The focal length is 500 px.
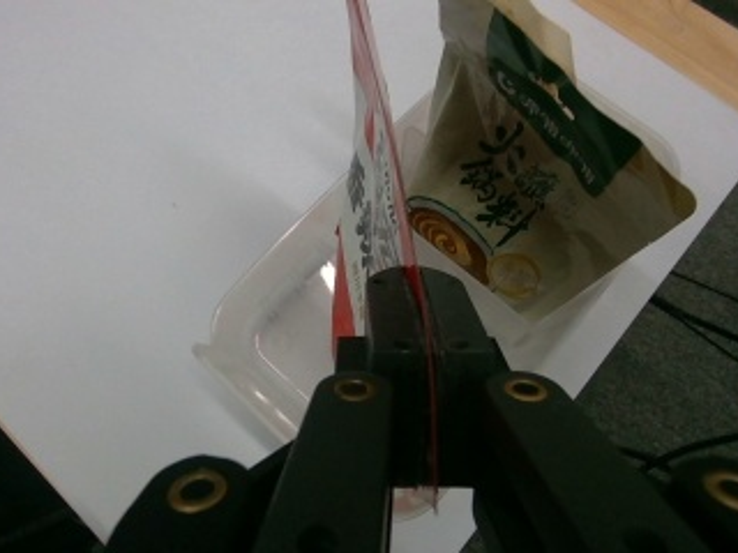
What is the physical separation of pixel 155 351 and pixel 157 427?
46 millimetres

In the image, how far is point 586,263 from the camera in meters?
0.233

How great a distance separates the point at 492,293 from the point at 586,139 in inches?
4.46

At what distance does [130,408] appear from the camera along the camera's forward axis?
0.300m

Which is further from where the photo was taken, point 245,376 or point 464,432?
point 245,376

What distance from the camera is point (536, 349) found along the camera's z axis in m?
0.281

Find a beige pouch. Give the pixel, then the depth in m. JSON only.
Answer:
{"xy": [533, 187], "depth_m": 0.235}

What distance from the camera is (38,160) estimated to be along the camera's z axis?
1.147 feet

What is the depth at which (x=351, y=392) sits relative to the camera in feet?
0.251

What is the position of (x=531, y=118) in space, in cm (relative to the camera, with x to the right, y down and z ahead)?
(6.9, -6.7, 21.3)

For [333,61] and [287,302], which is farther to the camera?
[333,61]

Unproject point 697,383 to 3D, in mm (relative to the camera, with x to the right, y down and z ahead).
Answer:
(642, 210, 974)

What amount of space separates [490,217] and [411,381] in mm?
188

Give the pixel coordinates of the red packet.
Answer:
(379, 208)

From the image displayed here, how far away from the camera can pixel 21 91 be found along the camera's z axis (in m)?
0.367

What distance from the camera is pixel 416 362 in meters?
0.083

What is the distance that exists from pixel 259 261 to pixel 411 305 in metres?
0.243

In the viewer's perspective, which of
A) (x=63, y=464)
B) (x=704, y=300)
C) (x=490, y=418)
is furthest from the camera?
(x=704, y=300)

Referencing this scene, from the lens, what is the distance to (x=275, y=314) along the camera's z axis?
31.8 cm
